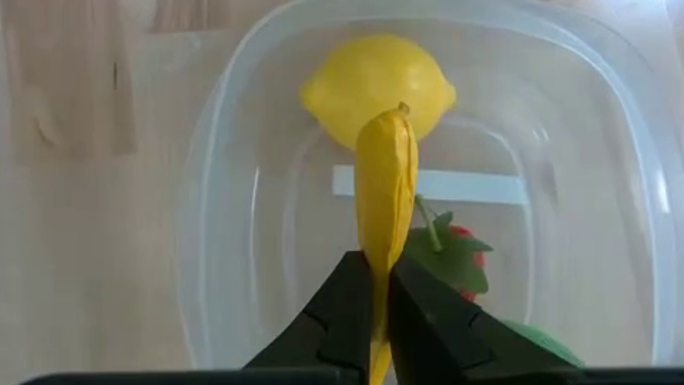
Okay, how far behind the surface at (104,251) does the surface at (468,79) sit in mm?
33
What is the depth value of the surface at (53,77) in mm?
178
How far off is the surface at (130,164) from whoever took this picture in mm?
178
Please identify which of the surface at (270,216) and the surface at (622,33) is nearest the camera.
surface at (270,216)
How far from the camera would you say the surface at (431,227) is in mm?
184
